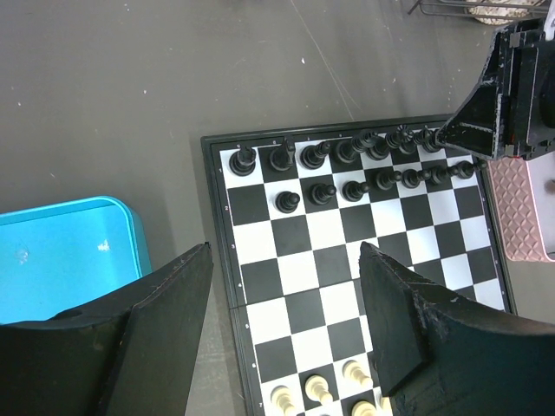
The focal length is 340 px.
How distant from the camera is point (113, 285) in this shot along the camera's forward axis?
0.969 feet

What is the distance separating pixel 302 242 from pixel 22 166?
0.255 meters

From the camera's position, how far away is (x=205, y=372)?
30.9 centimetres

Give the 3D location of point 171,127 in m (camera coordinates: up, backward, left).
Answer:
(0.078, -0.326, 0.107)

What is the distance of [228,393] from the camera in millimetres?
312

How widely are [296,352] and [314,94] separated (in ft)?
0.870

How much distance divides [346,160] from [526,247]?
0.240 meters

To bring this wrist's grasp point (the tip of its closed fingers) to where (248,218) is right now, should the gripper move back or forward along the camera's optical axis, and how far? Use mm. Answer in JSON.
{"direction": "forward", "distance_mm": 165}

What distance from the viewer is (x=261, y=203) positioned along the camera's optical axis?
1.046 feet

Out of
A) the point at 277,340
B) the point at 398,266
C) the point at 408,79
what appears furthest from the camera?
the point at 408,79

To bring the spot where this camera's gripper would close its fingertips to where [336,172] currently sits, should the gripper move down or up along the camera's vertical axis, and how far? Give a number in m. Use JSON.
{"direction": "up", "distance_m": 0.056}

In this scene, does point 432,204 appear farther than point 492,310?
Yes

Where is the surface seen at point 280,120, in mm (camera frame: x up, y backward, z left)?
(93, -355, 1)

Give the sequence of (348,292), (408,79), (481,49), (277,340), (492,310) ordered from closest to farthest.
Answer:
(492,310) < (277,340) < (348,292) < (408,79) < (481,49)

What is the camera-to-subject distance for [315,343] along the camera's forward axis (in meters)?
0.317

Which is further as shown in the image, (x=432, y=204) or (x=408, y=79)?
(x=408, y=79)

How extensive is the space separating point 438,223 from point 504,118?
0.447 feet

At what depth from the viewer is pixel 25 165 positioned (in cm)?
29.0

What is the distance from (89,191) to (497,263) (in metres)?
0.432

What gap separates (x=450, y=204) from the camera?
37.4cm

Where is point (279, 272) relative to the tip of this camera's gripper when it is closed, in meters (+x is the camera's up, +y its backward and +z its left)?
(-0.041, -0.167, 0.003)

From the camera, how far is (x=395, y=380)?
9.9 centimetres

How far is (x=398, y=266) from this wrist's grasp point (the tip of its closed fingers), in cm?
5.3

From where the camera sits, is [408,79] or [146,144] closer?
[146,144]

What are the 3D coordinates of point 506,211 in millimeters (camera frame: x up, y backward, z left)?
(-3, -402, -270)

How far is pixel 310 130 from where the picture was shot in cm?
33.9

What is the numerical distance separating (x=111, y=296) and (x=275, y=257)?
0.762 feet
